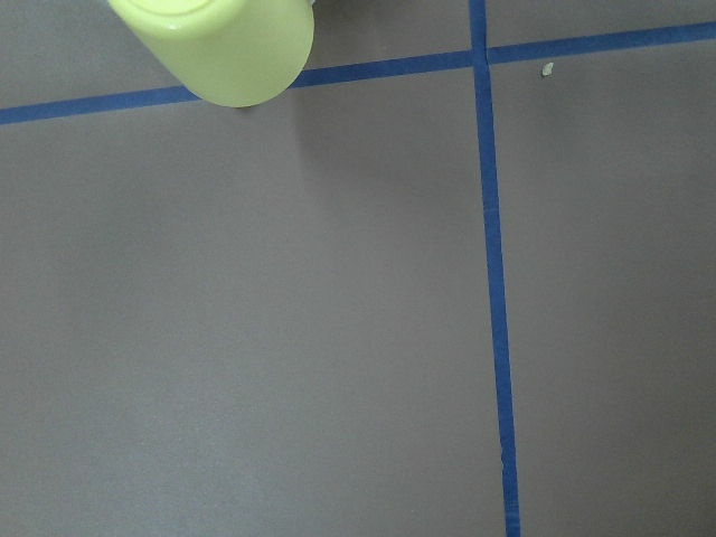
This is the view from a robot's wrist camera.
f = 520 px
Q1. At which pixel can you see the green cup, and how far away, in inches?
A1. (x=218, y=44), 7.4 inches

